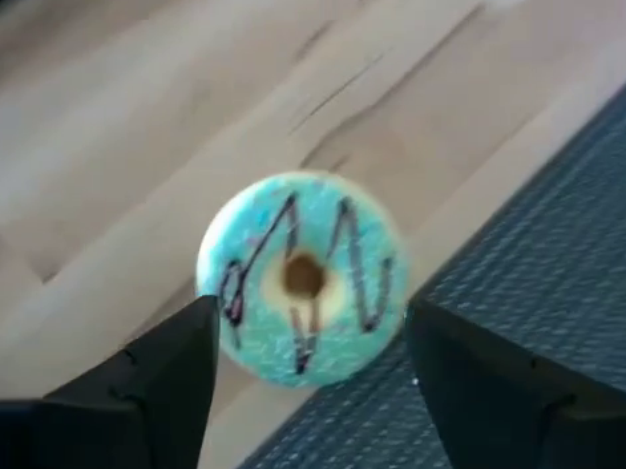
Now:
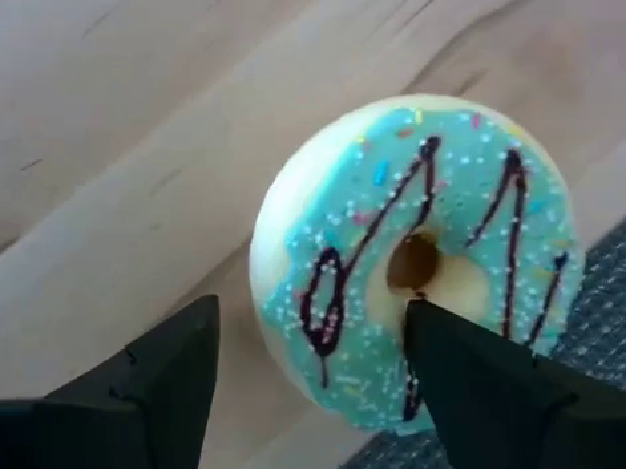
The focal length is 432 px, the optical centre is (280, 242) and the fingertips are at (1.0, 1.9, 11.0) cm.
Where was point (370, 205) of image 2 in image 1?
[257, 233]
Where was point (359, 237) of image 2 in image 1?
[251, 252]
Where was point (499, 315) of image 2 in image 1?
[353, 299]
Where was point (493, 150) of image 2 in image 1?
[329, 199]
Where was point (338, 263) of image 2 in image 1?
[239, 267]
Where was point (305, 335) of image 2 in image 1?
[223, 313]
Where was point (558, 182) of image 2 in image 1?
[379, 215]
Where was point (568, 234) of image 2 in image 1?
[390, 246]
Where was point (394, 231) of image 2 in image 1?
[274, 249]
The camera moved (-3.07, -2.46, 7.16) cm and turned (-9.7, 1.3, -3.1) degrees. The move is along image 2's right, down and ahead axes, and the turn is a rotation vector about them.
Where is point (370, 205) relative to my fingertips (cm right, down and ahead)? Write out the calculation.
Same point in image 1: (257, 233)
Lens distortion: small
With the camera's turn undone = (257, 233) rotated by (9.7, -1.3, 3.1) degrees = (249, 157)
Disparity in x = 249 - 370 = -121 px
Pixels from centre = 249 - 280 = -31 px
Depth = (focal length × move right - pixels from centre × move ahead) / disparity = (432 × (-3.07) - (-31) × 7.16) / (-121) = (-1326.24 - (-221.96)) / (-121) = -1104.28 / (-121) = 9.1 cm
Right of the camera = (x - centre x) × depth / focal length = (370 - 280) × 9.1 / 432 = 1.9 cm
Down from the camera = (y - centre y) × depth / focal length = (205 - 242) × 9.1 / 432 = -0.8 cm
Offset = (right, down, depth) - fingertips = (1.9, -0.8, 9.1) - (1.0, 1.9, 11.0) = (0.9, -2.7, -1.9) cm
Would the fingertips close on that exact spot? no
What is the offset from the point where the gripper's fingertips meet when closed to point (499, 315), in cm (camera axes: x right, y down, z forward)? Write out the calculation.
Same point in image 1: (353, 299)
Lens distortion: small
With the camera's turn undone = (353, 299) rotated by (9.7, -1.3, 3.1) degrees = (341, 229)
Disparity in x = 341 - 499 = -158 px
Pixels from centre = 341 - 280 = 61 px
Depth = (focal length × move right - pixels from centre × move ahead) / disparity = (432 × (-3.07) - 61 × 7.16) / (-158) = (-1326.24 - 436.76) / (-158) = -1763 / (-158) = 11.2 cm
Right of the camera = (x - centre x) × depth / focal length = (499 - 280) × 11.2 / 432 = 5.7 cm
Down from the camera = (y - centre y) × depth / focal length = (315 - 242) × 11.2 / 432 = 1.9 cm
Offset = (right, down, depth) - fingertips = (5.7, 1.9, 11.2) - (1.0, 1.9, 11.0) = (4.7, 0.0, 0.2) cm
Would the fingertips close on that exact spot? maybe
